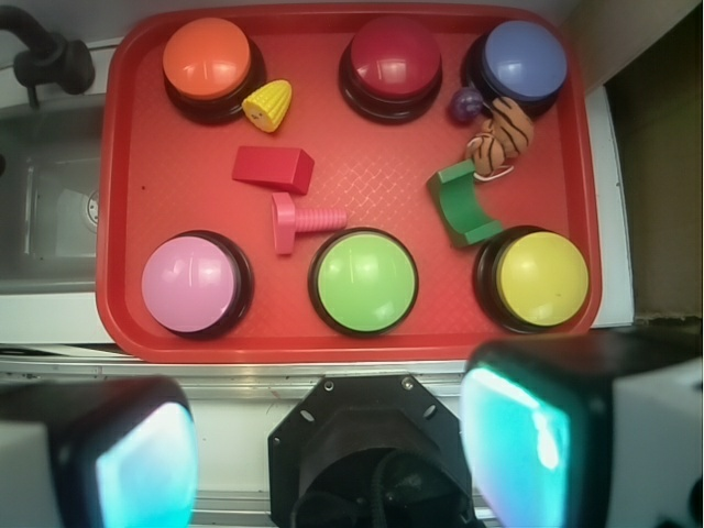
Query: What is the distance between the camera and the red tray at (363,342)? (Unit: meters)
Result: about 0.298 meters
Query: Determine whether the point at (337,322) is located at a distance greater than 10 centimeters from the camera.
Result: yes
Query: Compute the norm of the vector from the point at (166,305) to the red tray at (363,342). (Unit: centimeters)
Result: about 15.6 centimeters
